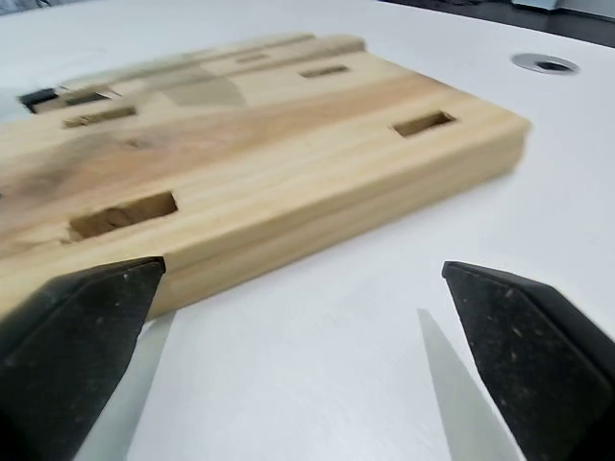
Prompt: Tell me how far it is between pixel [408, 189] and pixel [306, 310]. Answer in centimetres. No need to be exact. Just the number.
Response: 8

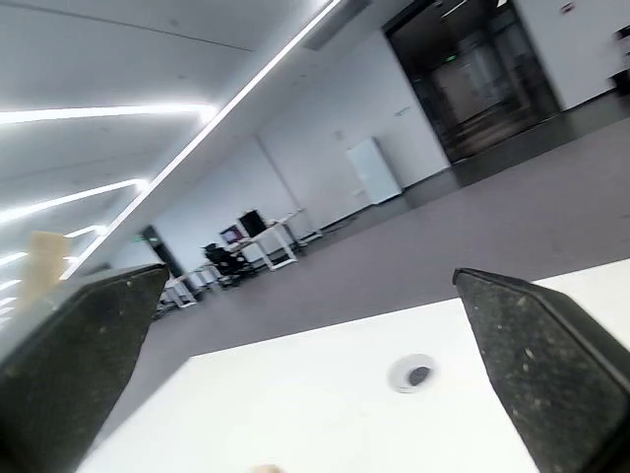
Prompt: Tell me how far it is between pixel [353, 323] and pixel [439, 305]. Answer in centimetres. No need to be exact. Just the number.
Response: 14

